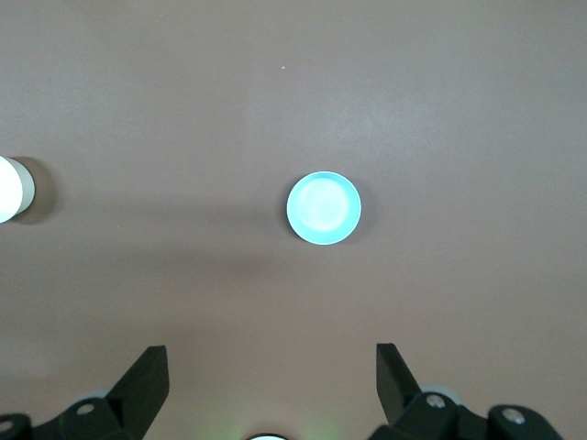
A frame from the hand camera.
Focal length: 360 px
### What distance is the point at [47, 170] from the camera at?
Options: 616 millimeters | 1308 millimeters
616 millimeters

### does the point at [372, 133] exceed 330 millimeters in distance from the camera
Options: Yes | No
Yes

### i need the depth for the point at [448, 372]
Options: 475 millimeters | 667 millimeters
667 millimeters

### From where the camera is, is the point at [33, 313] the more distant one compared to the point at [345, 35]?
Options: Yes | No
Yes

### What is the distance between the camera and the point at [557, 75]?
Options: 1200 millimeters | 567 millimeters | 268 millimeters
567 millimeters

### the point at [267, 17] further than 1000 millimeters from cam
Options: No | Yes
No

